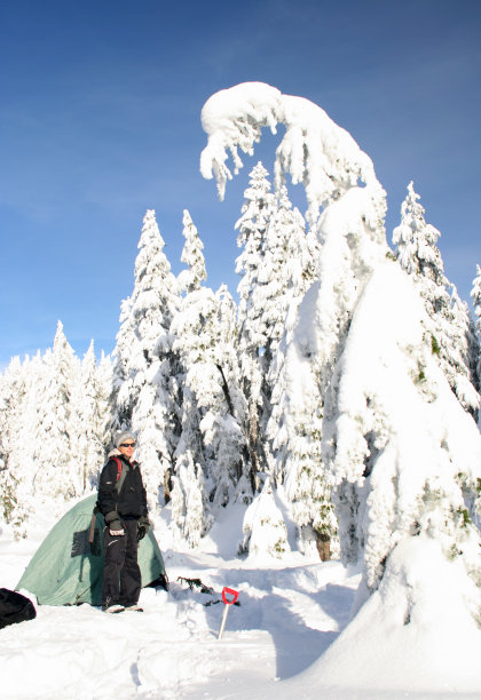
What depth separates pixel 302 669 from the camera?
4234 millimetres

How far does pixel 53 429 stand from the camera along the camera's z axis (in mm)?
41594

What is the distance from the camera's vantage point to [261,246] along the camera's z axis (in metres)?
26.7

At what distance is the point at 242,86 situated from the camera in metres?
5.30

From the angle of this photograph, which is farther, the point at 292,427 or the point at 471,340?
the point at 471,340

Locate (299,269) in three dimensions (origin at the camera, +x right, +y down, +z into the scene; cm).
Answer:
(235, -322, 1959)

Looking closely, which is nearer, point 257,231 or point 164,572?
point 164,572

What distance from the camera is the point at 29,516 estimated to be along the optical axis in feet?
66.5

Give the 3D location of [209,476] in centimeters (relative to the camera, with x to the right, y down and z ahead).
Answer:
(-164, 659, 2558)

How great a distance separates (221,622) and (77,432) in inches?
1779

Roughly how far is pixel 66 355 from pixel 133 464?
4058cm

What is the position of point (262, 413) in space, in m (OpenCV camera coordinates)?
(1.24, 3.53, 27.27)

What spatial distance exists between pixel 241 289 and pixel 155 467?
10604 millimetres

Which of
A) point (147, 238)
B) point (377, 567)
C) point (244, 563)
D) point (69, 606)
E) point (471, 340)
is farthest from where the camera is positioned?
point (471, 340)

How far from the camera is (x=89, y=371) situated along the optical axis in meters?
47.3

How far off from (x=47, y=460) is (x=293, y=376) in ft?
133

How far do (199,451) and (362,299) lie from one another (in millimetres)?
18954

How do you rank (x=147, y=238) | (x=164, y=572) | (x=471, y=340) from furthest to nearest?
(x=471, y=340) > (x=147, y=238) > (x=164, y=572)

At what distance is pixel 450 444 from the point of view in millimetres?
4414

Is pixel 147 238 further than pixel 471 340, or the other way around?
pixel 471 340

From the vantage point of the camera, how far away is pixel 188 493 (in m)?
21.6

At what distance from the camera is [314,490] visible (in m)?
16.0

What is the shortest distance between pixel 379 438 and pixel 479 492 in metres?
0.97
